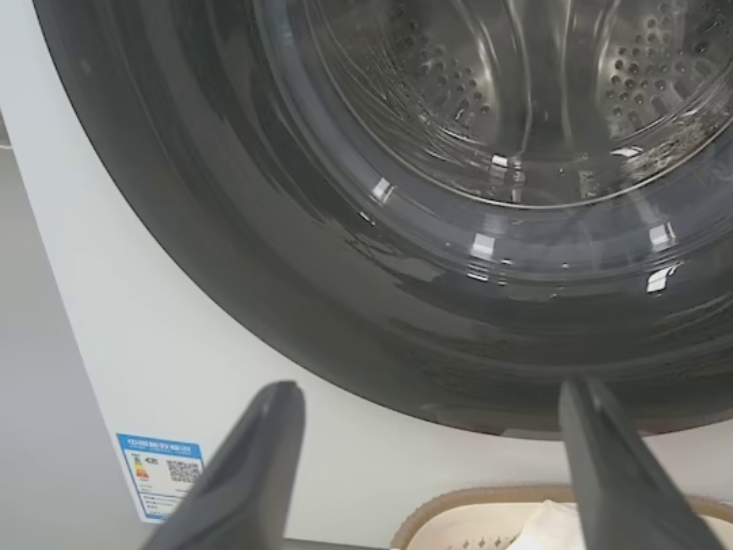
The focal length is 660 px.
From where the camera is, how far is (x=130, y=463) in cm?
56.8

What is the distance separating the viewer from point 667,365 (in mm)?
392

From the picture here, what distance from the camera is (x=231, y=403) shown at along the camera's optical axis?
0.506 meters

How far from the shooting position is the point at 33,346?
79.6 cm

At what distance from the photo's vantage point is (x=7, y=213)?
3.365 feet

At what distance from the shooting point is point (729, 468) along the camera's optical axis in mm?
449

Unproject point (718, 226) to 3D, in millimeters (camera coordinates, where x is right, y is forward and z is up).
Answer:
(212, 380, 29)

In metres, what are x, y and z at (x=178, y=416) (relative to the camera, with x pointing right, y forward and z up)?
(-0.147, 0.526, -0.113)

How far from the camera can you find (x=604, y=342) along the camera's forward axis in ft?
1.332

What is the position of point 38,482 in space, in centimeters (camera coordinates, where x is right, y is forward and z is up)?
(-31.2, 63.9, -20.0)

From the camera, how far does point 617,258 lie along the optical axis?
16.13 inches

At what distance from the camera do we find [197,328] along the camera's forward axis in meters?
0.474
